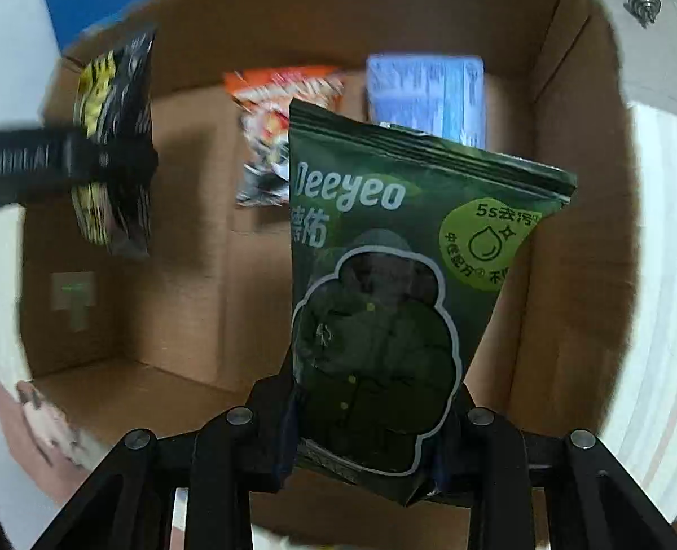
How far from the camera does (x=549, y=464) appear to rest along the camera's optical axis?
0.193 feet

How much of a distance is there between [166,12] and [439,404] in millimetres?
249

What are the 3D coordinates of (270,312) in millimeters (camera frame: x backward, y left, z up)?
(-236, 47, -26)

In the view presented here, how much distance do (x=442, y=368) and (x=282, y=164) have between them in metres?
0.147

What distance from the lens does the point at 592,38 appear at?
0.273ft

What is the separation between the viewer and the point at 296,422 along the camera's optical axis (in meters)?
0.084

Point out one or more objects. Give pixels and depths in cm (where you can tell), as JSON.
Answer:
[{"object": "light blue tissue pack", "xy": [426, 101], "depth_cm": 15.6}, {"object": "orange snack bag", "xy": [281, 115]}, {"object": "dark green wipes pack", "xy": [394, 266], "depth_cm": 6.4}]

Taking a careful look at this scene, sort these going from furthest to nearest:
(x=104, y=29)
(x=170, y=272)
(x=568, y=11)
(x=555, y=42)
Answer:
1. (x=170, y=272)
2. (x=104, y=29)
3. (x=555, y=42)
4. (x=568, y=11)

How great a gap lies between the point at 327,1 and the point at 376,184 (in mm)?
163

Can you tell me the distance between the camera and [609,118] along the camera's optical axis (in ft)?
0.280

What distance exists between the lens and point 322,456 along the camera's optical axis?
0.086 metres

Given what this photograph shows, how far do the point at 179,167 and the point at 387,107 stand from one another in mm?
178

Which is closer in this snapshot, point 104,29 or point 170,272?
point 104,29

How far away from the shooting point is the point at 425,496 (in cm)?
7.6

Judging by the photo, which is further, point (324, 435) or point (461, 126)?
point (461, 126)

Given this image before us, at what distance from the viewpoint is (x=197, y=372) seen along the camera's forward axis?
9.96 inches

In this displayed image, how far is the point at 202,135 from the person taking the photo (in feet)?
0.801

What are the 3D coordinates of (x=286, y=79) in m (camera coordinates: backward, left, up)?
(-0.182, 0.033, 0.116)
